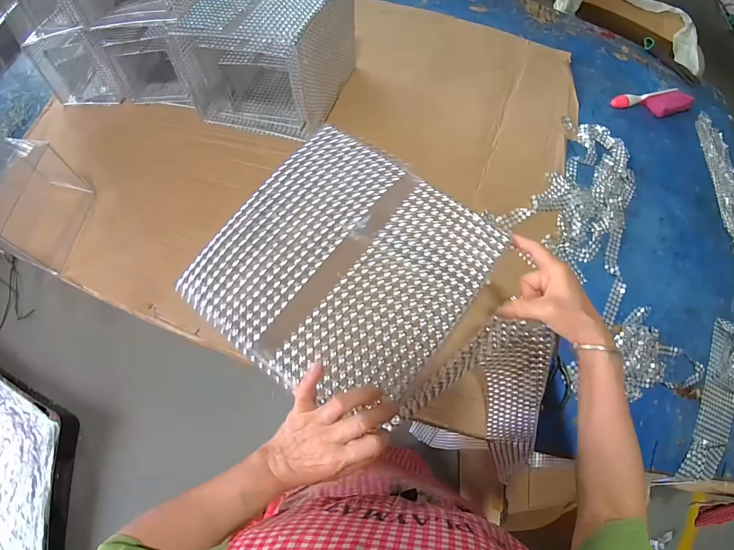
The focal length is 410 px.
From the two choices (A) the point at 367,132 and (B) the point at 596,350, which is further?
(A) the point at 367,132

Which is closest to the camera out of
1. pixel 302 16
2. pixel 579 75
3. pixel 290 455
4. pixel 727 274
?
pixel 290 455

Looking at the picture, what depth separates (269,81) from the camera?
808mm

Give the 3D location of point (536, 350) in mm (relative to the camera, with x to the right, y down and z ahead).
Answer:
(192, 86, 434)

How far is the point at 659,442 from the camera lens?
0.54m

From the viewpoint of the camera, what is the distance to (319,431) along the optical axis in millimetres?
326

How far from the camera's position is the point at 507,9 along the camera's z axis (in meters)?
0.93

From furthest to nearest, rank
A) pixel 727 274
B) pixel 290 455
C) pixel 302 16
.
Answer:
pixel 727 274 → pixel 302 16 → pixel 290 455

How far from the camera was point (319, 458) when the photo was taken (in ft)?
1.05

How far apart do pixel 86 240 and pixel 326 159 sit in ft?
1.89

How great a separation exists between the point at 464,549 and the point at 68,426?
1.48m

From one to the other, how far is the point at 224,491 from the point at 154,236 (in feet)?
1.72

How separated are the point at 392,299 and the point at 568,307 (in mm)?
171

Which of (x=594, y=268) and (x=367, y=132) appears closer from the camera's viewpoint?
(x=594, y=268)

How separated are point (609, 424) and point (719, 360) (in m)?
0.53

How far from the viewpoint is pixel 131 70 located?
720 millimetres

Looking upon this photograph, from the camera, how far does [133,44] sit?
65.0 cm

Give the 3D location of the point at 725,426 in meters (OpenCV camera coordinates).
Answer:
(0.705, 0.297, 0.533)

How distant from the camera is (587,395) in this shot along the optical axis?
13.89 inches

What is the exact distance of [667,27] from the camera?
107.7 centimetres

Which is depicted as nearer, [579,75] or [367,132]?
[367,132]

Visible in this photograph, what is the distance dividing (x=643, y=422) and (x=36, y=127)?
1.56 metres

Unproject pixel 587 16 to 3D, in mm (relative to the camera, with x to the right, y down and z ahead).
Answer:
(797, -967, 1127)
